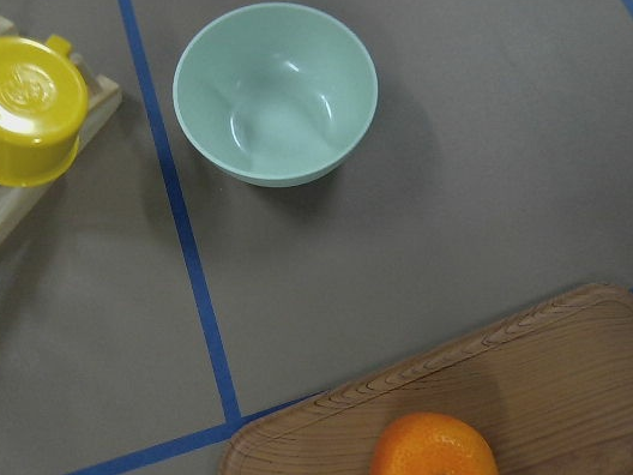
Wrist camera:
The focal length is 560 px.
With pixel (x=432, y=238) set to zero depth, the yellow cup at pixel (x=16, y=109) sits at -3.6 inches.
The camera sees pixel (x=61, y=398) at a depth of 14.1 inches.
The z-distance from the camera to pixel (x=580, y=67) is 17.4 inches.
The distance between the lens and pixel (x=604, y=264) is 15.2 inches.
